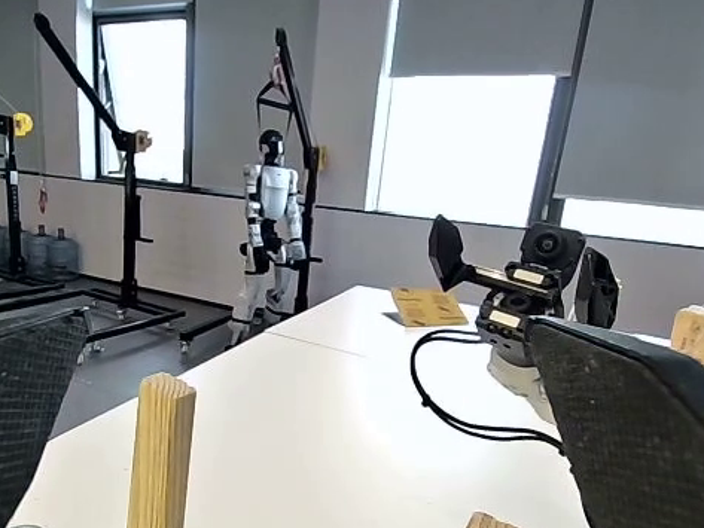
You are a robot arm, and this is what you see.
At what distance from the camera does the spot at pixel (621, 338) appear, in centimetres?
7.6
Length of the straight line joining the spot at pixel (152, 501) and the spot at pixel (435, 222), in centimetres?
25.0
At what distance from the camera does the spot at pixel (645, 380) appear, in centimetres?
6.5
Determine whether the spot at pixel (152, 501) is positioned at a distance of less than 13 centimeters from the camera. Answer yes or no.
no
